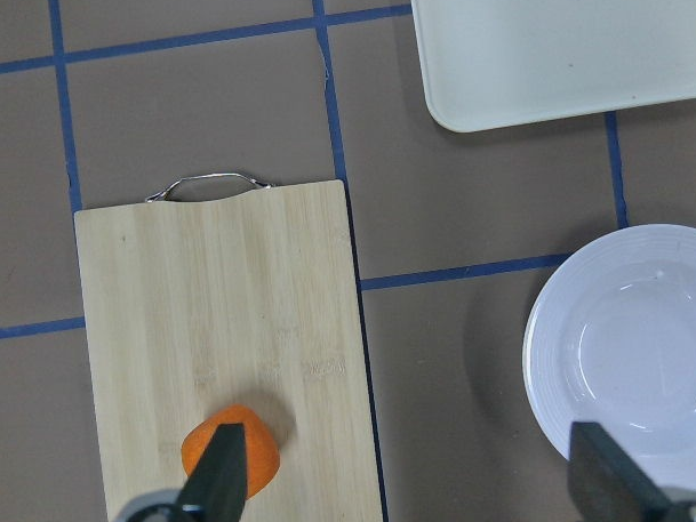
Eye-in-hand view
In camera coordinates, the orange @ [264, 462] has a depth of 0.438 metres.
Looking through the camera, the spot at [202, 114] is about 0.480 metres away.
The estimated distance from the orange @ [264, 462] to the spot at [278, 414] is 0.044 metres.
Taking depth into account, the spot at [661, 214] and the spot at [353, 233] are 0.271 metres apart.
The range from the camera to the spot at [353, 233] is 0.474 metres.
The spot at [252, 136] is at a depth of 0.478 metres.
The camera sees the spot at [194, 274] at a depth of 0.472 metres.
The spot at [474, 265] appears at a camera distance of 0.471 metres.
